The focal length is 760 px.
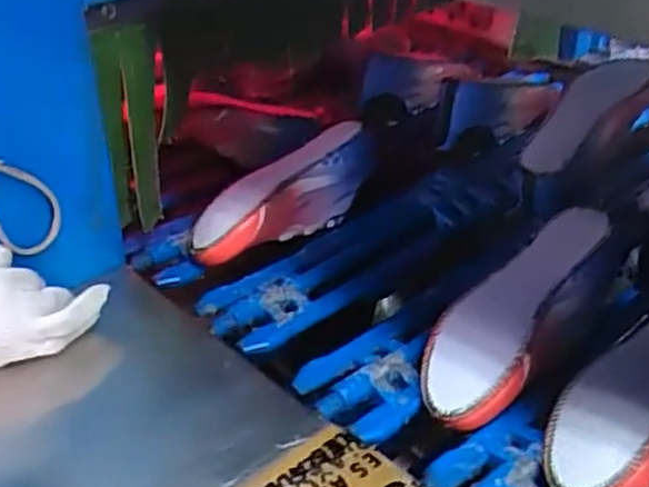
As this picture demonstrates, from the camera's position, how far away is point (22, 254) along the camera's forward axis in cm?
63.0

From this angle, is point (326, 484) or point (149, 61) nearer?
point (326, 484)

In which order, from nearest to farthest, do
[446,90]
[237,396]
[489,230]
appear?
1. [237,396]
2. [489,230]
3. [446,90]

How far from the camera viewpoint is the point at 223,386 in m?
0.595

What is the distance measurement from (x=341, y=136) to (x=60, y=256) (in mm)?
318

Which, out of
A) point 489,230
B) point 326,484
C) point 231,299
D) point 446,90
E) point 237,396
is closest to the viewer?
point 326,484

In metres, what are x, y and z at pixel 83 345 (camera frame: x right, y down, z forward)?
(-0.199, 0.084, 0.620)

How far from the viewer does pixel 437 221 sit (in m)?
0.843

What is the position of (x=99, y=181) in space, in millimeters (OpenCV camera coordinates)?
(-205, -56, 686)

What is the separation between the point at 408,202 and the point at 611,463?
0.400 metres

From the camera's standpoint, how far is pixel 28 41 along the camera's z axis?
0.618 m

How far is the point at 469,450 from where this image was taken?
1.883 ft

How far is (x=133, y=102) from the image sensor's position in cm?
74.5

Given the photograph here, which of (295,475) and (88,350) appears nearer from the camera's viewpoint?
(295,475)

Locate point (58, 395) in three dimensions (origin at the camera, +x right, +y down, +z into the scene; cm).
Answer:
(-22.2, 12.7, 62.4)

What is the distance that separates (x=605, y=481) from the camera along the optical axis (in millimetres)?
514

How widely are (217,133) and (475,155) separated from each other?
344 mm

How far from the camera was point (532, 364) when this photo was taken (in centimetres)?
59.7

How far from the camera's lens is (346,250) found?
0.795m

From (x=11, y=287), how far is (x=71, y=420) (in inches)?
7.52

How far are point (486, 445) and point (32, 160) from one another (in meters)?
0.454

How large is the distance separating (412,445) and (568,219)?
244 mm

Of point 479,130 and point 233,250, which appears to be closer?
point 233,250
